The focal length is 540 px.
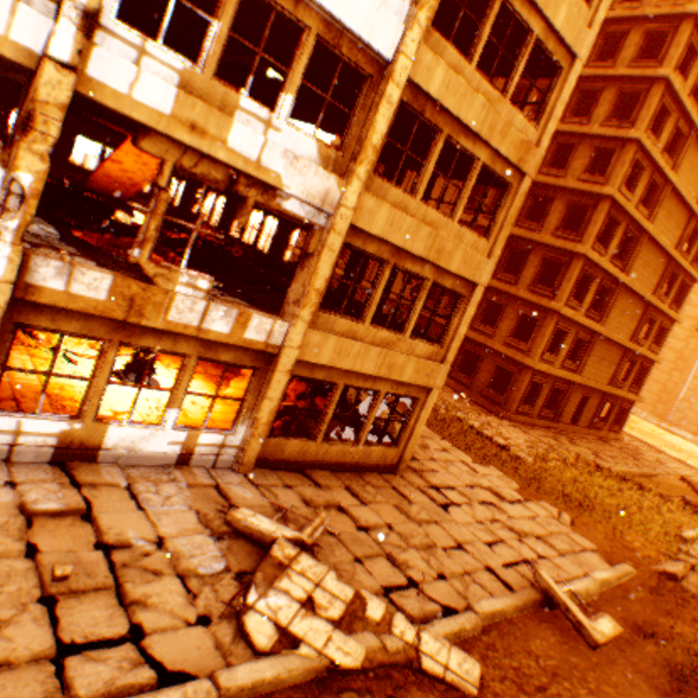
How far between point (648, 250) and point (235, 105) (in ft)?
94.9

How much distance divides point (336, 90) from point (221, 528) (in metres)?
11.4

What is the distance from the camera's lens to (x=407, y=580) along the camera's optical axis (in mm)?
9883

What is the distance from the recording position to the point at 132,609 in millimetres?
6975

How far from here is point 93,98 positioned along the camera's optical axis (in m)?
7.87

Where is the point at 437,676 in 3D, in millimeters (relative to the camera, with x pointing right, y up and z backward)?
(1311, -4757, -7667)

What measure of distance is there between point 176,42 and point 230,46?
10.6 ft

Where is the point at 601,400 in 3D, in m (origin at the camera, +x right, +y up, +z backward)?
(16.56, -3.37, -33.75)

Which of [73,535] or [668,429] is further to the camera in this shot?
[668,429]

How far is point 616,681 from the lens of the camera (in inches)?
362

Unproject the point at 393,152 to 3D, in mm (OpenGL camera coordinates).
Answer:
(1499, 6230, -17159)

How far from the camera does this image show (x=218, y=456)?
1141 centimetres

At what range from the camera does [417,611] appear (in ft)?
29.4

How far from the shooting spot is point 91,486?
365 inches

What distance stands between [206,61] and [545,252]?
76.3ft

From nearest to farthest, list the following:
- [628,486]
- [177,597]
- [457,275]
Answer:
[177,597] < [457,275] < [628,486]

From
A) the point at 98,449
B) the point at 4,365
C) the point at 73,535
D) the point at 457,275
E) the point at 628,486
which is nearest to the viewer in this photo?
the point at 73,535

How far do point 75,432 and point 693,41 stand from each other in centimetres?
3128

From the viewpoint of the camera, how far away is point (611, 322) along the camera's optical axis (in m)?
30.9

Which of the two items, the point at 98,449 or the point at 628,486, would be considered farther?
the point at 628,486

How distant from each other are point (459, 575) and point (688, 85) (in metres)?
28.6

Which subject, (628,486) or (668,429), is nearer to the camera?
(628,486)

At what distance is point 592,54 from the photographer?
92.0ft
